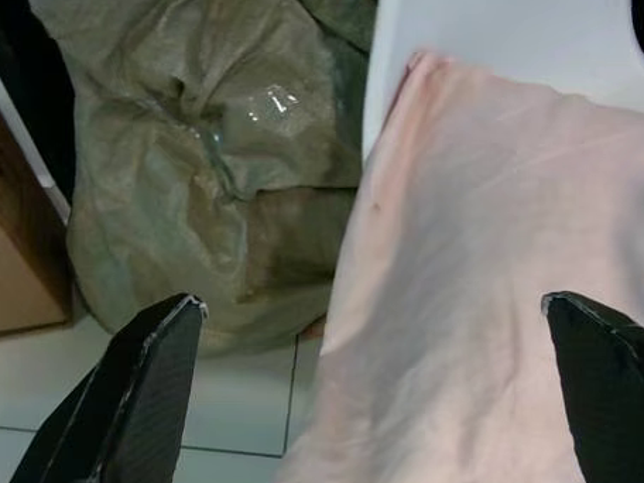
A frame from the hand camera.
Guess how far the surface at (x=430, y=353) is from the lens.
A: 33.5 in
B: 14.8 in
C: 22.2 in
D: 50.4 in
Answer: B: 14.8 in
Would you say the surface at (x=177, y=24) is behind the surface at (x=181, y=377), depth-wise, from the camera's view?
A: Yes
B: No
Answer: A: Yes
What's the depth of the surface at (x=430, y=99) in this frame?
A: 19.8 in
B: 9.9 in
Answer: A: 19.8 in
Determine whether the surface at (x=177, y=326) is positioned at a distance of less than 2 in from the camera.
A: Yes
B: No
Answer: B: No
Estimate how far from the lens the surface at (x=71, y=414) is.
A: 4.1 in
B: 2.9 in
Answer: B: 2.9 in
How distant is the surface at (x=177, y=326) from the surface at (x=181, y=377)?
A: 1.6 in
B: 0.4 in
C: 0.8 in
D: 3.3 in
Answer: B: 0.4 in
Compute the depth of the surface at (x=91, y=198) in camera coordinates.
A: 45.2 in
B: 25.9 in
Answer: B: 25.9 in
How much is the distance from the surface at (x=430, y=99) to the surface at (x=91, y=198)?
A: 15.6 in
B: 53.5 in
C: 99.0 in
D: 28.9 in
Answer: A: 15.6 in
